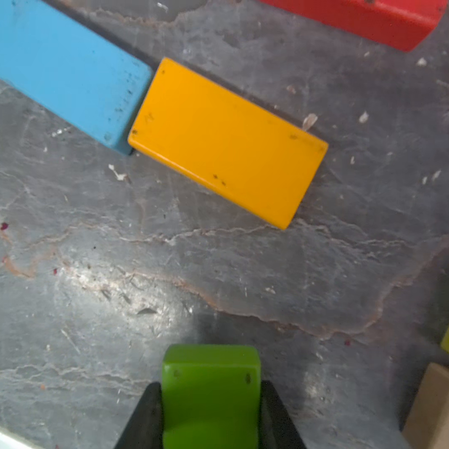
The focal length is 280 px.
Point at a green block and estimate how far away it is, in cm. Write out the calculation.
Pixel: (212, 375)
Endpoints: (164, 424), (257, 424)
Apparent span = 257 − 164 = 93 px
Physical span ≈ 2.8 cm
Depth = focal length × physical span / apparent span = 280 × 2.8 / 93 = 8.4 cm
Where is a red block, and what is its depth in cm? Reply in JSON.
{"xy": [397, 23], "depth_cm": 8.9}
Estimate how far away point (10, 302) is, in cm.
12.0
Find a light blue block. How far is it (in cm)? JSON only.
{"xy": [19, 37], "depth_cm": 9.7}
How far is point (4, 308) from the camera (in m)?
0.121
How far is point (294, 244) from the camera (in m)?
0.108
